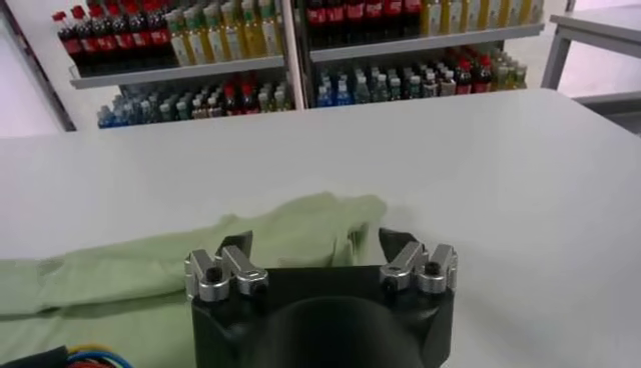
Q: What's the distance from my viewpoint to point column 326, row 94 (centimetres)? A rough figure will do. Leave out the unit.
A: 136
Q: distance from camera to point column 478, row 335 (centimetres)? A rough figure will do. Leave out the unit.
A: 22
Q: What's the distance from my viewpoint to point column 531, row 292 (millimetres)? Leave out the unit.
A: 245
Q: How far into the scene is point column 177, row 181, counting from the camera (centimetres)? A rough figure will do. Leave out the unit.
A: 43
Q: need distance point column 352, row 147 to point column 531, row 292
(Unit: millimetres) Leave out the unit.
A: 273
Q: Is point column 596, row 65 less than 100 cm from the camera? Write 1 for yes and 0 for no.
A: 0
